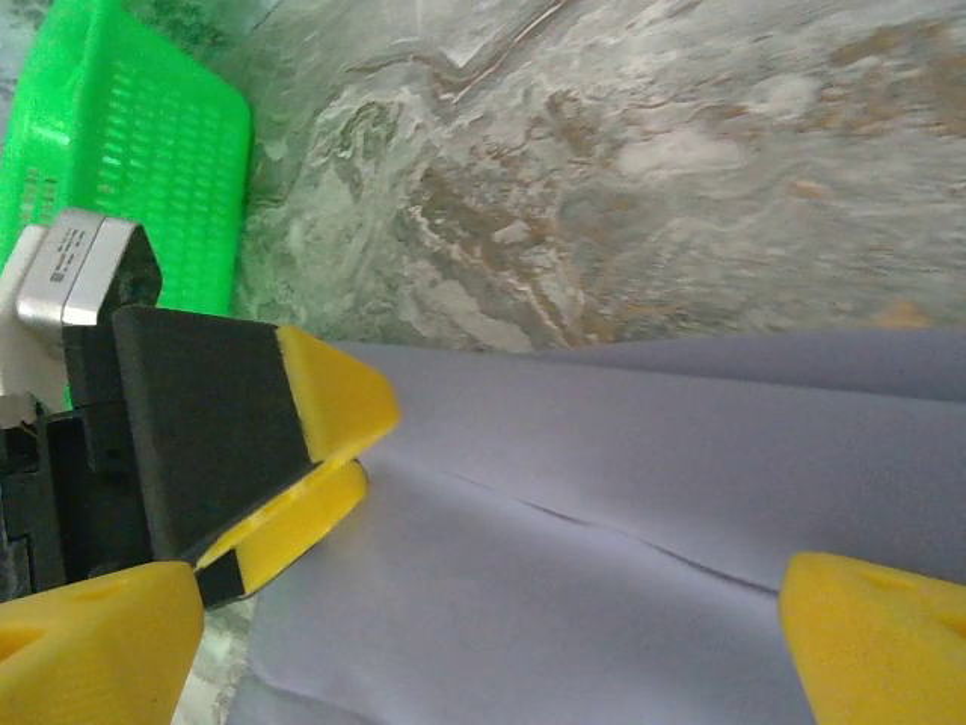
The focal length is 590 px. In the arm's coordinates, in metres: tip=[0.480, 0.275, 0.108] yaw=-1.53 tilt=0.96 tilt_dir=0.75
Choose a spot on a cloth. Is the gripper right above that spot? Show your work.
Cloth: at (571, 539)
Where the gripper would land: (712, 548)
Gap right in the picture ≈ -0.044 m
Gap up in the picture ≈ 0.001 m
Picture right, in the arm's axes = (cos(yaw), sin(yaw)) = (cos(-1.53), sin(-1.53)) = (0.041, -0.999)
Picture up, in the arm's axes = (-sin(yaw), cos(yaw)) = (0.999, 0.041)
Move = gap right × picture right + gap up × picture up = -0.044 × (0.041, -0.999) + 0.001 × (0.999, 0.041) = (-0.001, 0.044) m
New position = tip + move = (0.480, 0.275) + (-0.001, 0.044) = (0.479, 0.319) m
Distance to move = √((-0.001)² + 0.044²) = 0.044 m
Lined up (within 0.02 m)? 0.044 ≥ 0.02, so no
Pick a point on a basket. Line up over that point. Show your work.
Basket: at (123, 129)
Where the gripper would land: (712, 548)
Gap right in the picture ≈ -0.239 m
Gap up in the picture ≈ 0.198 m
Picture right, in the arm's axes = (cos(yaw), sin(yaw)) = (cos(-1.53), sin(-1.53)) = (0.041, -0.999)
Picture up, in the arm's axes = (-sin(yaw), cos(yaw)) = (0.999, 0.041)
Move = gap right × picture right + gap up × picture up = -0.239 × (0.041, -0.999) + 0.198 × (0.999, 0.041) = (0.188, 0.247) m
New position = tip + move = (0.480, 0.275) + (0.188, 0.247) = (0.668, 0.522) m
Distance to move = √(0.188² + 0.247²) = 0.310 m
Lined up to begin with (within 0.02 m)? 0.310 ≥ 0.02, so no
